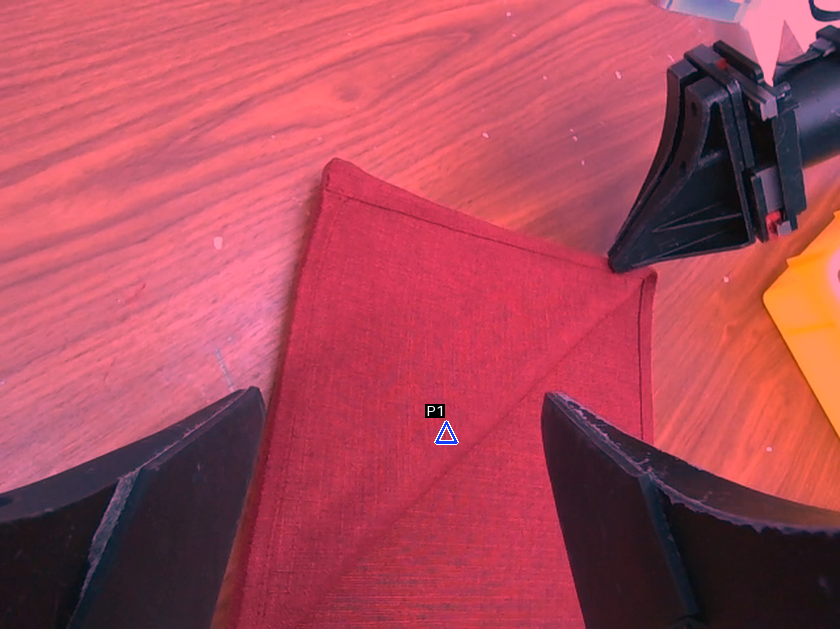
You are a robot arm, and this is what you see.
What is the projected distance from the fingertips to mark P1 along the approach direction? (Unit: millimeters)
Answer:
57 millimeters.
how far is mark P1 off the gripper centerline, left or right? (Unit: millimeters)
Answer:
Right: 19 millimeters.
